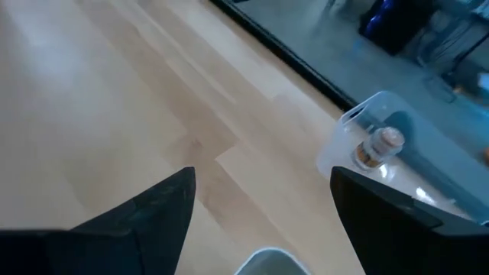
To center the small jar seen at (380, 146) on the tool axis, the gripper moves 17 centimetres to the right and 7 centimetres down.
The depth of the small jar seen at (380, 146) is 32 centimetres.
